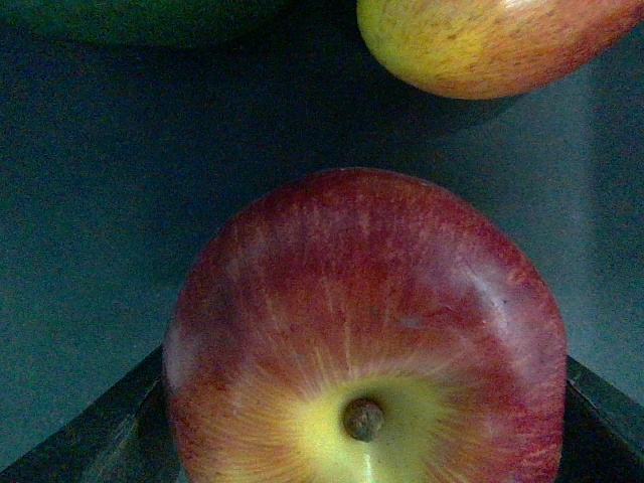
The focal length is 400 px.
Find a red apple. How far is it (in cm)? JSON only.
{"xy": [367, 333], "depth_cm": 6.2}
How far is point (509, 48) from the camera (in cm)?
8.3
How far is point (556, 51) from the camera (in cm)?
8.4
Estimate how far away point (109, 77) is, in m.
0.13
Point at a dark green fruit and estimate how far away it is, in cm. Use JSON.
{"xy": [142, 15], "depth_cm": 9.0}
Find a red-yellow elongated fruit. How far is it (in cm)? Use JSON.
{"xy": [483, 45], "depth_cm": 8.3}
